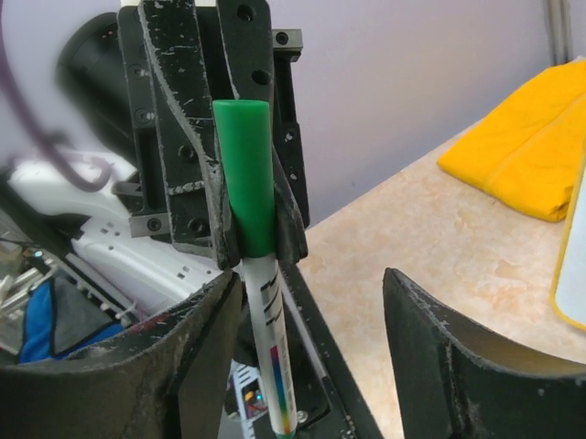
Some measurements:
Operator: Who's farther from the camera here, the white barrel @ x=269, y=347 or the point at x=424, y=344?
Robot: the white barrel @ x=269, y=347
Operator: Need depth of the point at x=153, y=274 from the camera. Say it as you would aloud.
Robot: forty-seven centimetres
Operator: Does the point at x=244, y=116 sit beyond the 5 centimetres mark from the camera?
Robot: yes
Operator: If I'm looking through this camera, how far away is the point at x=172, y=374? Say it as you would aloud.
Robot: eight centimetres
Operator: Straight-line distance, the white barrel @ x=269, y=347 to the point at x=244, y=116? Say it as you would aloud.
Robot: eight centimetres
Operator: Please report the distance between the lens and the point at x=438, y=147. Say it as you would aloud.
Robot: eighty-two centimetres
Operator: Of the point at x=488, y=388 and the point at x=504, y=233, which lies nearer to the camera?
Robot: the point at x=488, y=388
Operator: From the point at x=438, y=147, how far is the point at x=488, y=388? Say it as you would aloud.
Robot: eighty-three centimetres
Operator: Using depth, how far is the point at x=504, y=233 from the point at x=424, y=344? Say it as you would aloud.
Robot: fifty-two centimetres
